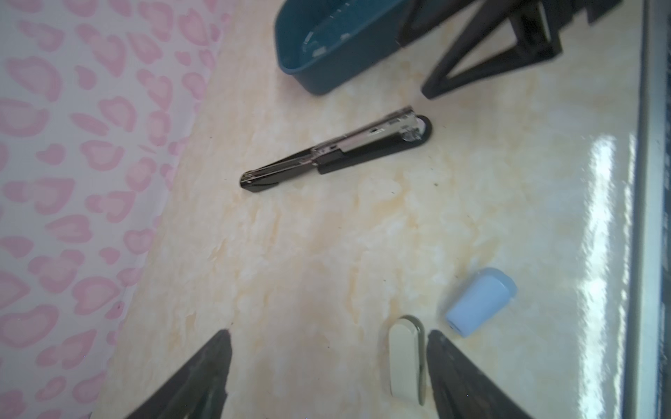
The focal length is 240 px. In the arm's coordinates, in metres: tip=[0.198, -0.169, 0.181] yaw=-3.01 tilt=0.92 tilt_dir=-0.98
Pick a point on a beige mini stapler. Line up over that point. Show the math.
Beige mini stapler: at (407, 358)
Spot straight below the gripper: (410, 313)
Error right in the image ≈ 0.001 m
Error up in the image ≈ -0.029 m
Image right, in the arm's axes = (cos(yaw), sin(yaw)) = (cos(-3.01), sin(-3.01)) = (-0.991, -0.131)
Image up, in the arm's axes = (-sin(yaw), cos(yaw)) = (0.131, -0.991)
Move = error right · image right + error up · image up = 0.001 · (-0.991, -0.131) + (-0.029) · (0.131, -0.991) = (-0.005, 0.029) m
Target = tip + move = (0.198, -0.169) + (-0.005, 0.029) = (0.193, -0.140) m
Length of the move = √((-0.005)² + 0.029²) = 0.029 m
Already lined up (within 0.02 m)? 0.029 ≥ 0.02, so no
